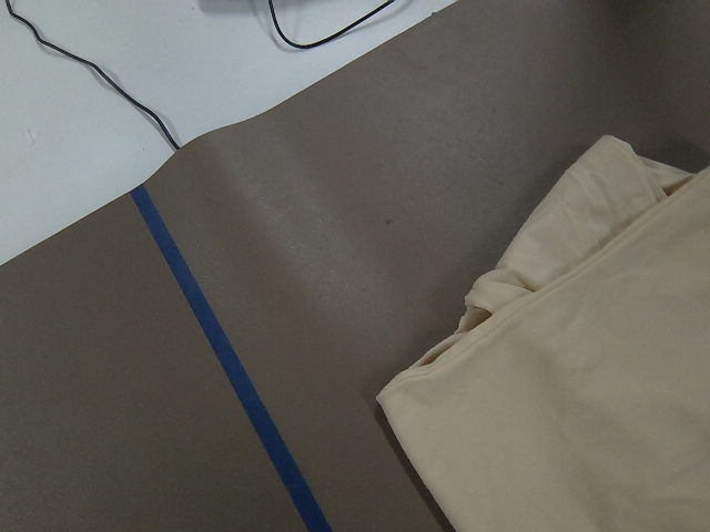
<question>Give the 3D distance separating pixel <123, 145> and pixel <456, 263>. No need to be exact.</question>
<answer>336 mm</answer>
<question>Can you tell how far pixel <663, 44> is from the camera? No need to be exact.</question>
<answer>333 mm</answer>
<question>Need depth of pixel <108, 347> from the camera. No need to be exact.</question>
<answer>296 mm</answer>
